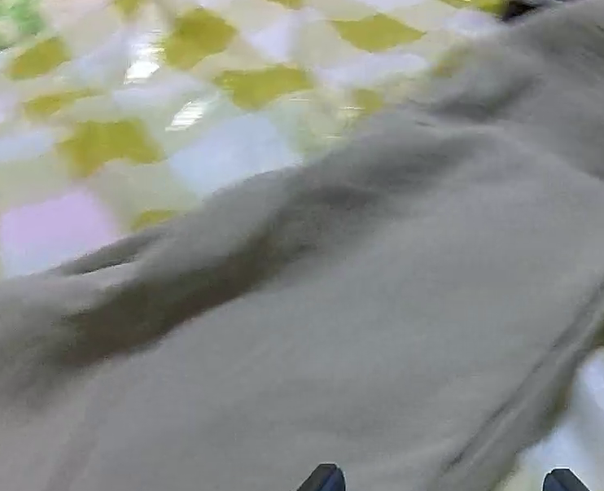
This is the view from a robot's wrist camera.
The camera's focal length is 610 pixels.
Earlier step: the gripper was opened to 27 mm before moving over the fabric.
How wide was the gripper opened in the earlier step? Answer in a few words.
27 mm
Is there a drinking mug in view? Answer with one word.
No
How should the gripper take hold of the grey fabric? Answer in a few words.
Pinch an edge and lift gently
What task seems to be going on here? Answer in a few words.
Handling or folding a garment
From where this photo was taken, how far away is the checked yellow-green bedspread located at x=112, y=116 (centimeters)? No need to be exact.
About 37 cm
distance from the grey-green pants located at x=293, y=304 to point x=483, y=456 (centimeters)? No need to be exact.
About 9 cm
